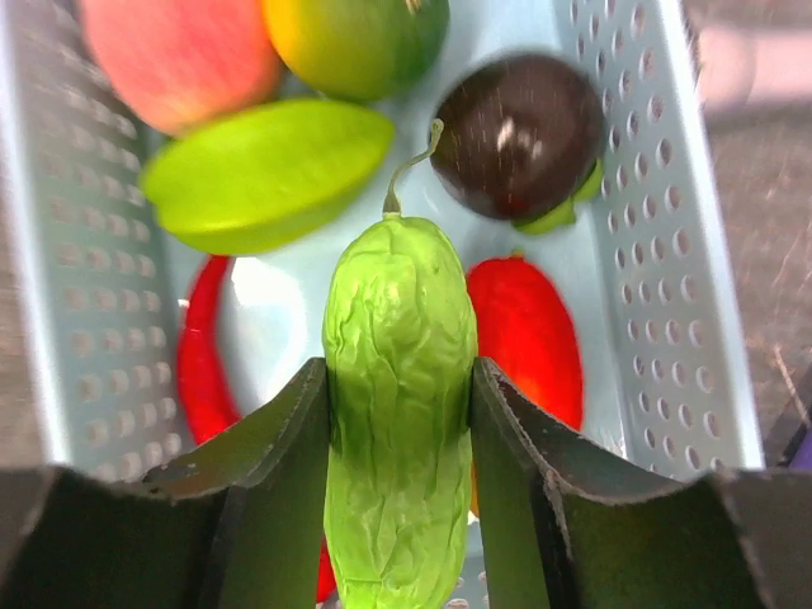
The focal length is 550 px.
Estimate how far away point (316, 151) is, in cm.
20.2
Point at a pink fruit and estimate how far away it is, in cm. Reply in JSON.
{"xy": [178, 51], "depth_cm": 18.6}
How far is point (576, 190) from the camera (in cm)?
20.5
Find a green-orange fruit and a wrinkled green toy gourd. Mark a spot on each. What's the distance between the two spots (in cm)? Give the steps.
Green-orange fruit: at (357, 38), depth ≈ 18.0 cm
Wrinkled green toy gourd: at (397, 305), depth ≈ 12.4 cm
Difference in the image plane ≈ 8.9 cm
Depth difference = 18.0 − 12.4 = 5.6 cm
Straight-line distance = √(difference in the image plane² + depth difference²) = √(8.9² + 5.6²) = 10.5 cm
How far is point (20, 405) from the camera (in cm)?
24.9
